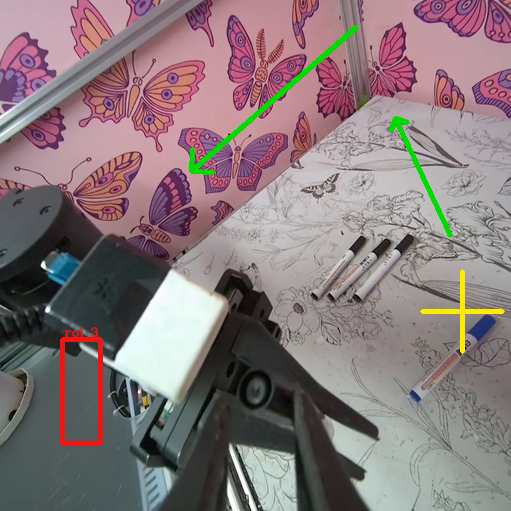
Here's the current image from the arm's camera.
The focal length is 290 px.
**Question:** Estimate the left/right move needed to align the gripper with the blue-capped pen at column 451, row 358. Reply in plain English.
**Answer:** Probably 23.5 cm right.

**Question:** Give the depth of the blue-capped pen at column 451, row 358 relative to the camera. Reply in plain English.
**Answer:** Looks like 34.4 cm.

